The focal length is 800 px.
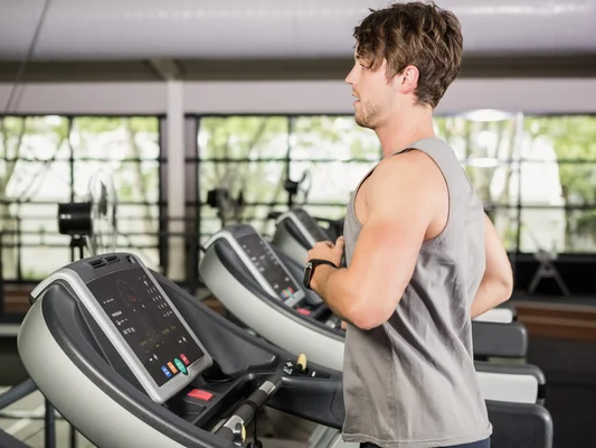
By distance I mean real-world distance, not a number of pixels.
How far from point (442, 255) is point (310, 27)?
13.7 ft

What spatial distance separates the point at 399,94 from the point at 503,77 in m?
8.53

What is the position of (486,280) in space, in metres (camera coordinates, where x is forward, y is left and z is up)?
(1.48, -0.35, -0.10)

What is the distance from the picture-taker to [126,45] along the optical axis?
5.41 metres

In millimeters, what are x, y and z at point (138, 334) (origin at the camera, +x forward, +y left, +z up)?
(1498, 299, -206)

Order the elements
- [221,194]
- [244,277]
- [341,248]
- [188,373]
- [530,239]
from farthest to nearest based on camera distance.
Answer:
[530,239]
[221,194]
[244,277]
[188,373]
[341,248]

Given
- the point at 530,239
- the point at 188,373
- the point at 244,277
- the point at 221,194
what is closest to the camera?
the point at 188,373

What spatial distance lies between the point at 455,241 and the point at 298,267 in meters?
1.77

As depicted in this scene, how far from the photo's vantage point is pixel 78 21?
532 centimetres

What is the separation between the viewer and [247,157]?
9.85m

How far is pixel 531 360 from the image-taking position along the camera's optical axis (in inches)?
217

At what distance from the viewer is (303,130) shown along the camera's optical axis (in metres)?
9.78

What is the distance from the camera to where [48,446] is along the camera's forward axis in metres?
1.84

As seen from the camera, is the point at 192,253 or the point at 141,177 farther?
the point at 141,177

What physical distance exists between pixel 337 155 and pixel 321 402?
26.8 ft

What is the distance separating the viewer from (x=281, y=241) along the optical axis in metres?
3.42

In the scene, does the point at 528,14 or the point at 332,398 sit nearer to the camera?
the point at 332,398

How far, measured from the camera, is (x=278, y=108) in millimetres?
9603

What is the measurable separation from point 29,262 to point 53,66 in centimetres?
270

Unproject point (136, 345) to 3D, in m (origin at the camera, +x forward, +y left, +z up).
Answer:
(1.47, 0.30, -0.22)

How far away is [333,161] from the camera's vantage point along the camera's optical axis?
31.9ft

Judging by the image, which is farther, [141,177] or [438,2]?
[141,177]

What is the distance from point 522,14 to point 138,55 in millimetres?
2576
